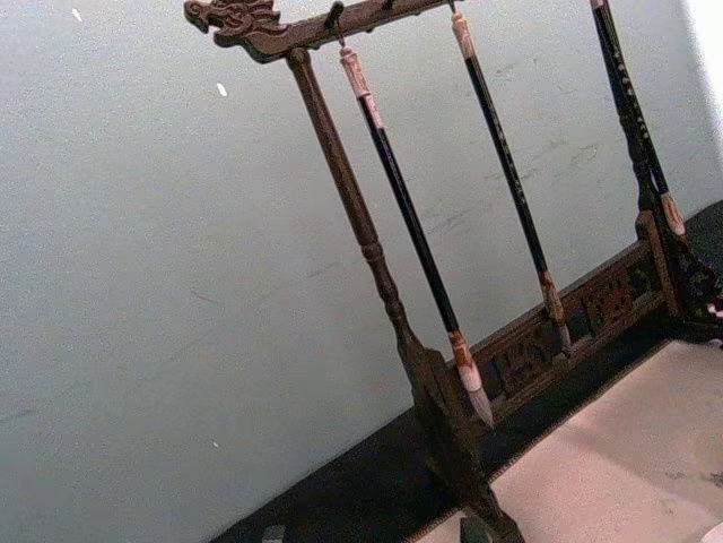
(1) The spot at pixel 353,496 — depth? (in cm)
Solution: It's 35.0 cm away.
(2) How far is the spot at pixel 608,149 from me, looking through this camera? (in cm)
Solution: Somewhere near 51.6 cm.
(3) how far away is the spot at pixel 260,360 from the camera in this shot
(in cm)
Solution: Depth: 41.5 cm.
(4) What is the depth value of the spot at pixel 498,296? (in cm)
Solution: I'd estimate 49.4 cm.
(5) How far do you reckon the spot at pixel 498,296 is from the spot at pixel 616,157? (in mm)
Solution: That's roughly 222 mm.
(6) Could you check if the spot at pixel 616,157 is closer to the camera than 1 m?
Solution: Yes.
